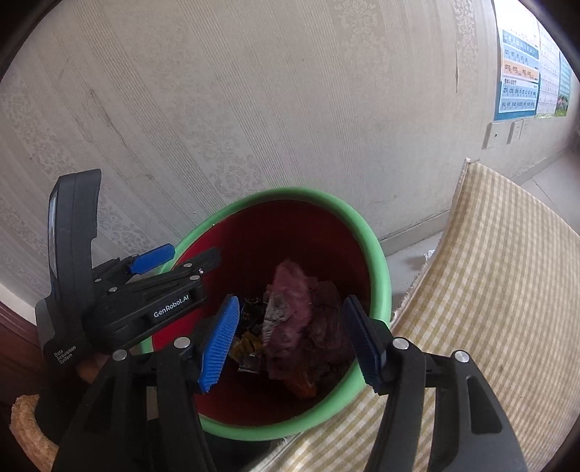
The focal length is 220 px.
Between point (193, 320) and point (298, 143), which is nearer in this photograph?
point (193, 320)

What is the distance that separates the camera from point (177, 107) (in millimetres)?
244

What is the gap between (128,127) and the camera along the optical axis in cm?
23.4

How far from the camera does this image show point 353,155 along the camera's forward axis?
0.40 meters

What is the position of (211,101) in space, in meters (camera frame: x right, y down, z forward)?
(-0.111, -0.204, 0.256)

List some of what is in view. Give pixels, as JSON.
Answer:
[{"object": "yellow checked mat", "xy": [489, 291]}]

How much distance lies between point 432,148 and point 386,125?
0.568 feet

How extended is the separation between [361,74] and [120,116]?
0.38m

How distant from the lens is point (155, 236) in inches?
17.13

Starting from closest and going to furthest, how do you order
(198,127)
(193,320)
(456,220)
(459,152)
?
(456,220), (193,320), (198,127), (459,152)

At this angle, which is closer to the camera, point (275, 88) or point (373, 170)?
point (275, 88)

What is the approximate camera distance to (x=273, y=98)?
0.916 feet

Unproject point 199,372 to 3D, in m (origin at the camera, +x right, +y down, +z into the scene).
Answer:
(-0.031, 0.044, 0.062)

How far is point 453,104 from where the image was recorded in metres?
0.32

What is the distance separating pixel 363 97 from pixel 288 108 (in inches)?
5.17

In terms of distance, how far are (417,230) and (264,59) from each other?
65.0 cm

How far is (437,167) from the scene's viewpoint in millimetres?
479

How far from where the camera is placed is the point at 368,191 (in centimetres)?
49.7
